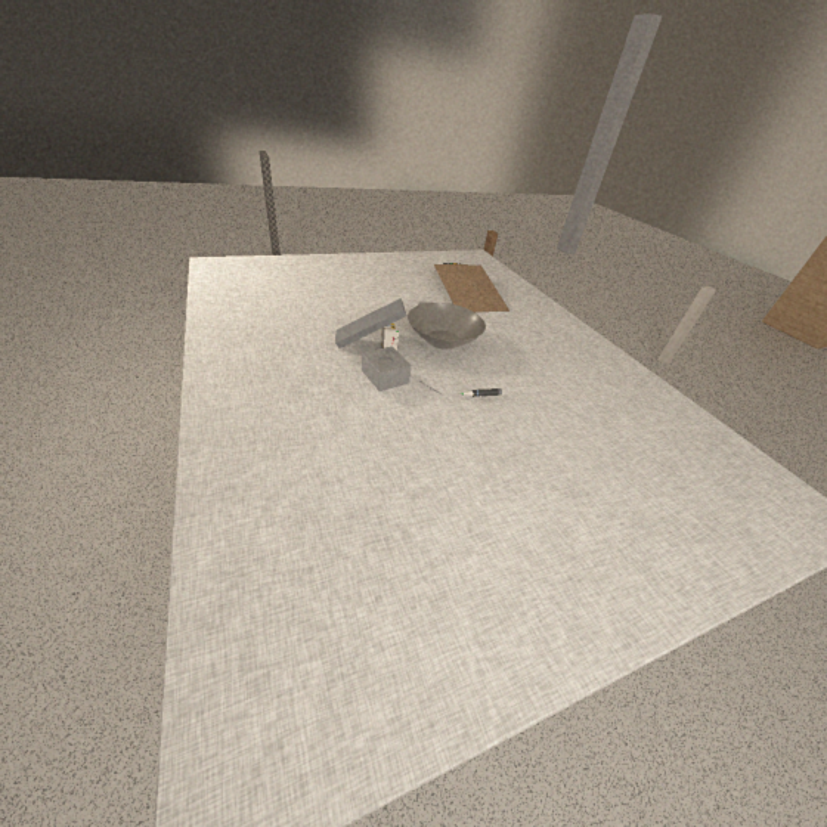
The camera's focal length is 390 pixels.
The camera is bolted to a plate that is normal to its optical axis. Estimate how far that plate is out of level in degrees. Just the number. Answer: 49
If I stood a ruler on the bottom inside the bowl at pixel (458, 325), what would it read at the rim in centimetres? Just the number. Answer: 4.9
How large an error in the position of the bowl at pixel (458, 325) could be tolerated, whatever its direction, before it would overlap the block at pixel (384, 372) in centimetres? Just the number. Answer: 7.7
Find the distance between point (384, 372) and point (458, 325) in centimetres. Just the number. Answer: 30.8
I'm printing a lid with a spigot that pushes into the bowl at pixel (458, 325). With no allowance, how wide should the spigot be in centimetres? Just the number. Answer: 17.6
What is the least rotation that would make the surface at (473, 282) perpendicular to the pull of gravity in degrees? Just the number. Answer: 10
